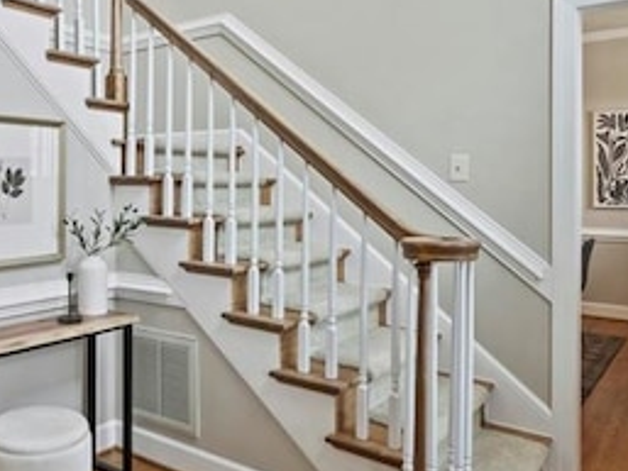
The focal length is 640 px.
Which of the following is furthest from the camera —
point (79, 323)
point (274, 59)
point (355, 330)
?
point (274, 59)

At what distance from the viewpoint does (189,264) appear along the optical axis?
2.79 metres

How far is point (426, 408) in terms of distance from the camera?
225 centimetres

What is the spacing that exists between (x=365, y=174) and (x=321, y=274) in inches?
22.8

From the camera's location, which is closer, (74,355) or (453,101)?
(74,355)

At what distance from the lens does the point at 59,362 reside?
9.06ft

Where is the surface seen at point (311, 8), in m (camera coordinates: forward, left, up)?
(3.67, 0.04, 1.29)

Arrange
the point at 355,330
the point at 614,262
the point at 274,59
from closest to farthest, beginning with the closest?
the point at 355,330 → the point at 274,59 → the point at 614,262

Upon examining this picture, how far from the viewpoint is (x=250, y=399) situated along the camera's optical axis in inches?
108

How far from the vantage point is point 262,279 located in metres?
2.87

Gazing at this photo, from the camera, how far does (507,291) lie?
3.36m

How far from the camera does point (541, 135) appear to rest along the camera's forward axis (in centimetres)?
323

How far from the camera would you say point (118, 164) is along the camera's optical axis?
301 centimetres

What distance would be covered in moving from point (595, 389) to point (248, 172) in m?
2.69

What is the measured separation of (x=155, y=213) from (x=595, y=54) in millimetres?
5462

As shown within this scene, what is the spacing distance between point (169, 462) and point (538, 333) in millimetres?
1769

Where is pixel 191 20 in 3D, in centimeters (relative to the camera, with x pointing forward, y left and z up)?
(404, 80, 141)

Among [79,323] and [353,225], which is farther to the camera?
[353,225]

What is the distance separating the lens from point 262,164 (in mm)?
3816

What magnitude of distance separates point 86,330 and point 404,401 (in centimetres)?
120

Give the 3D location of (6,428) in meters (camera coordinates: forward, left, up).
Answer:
(2.15, 1.09, -0.69)

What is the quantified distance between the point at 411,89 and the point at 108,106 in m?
1.55

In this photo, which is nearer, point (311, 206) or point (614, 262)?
point (311, 206)
